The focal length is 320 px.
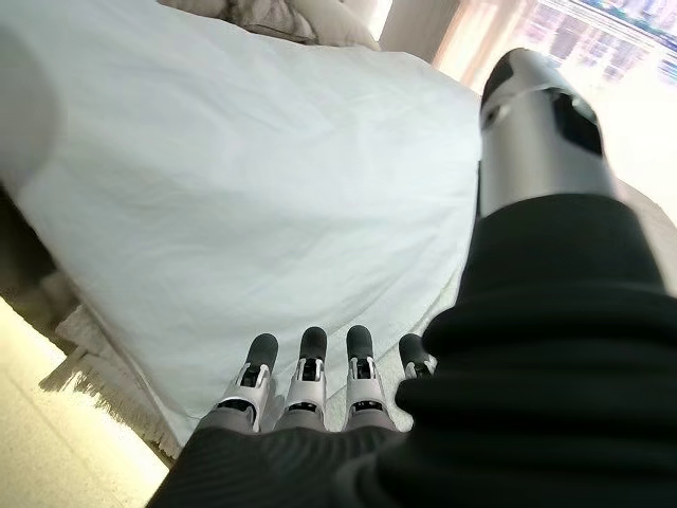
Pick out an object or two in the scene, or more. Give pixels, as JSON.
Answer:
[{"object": "duvet", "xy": [242, 201]}]

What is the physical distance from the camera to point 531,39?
2258 mm
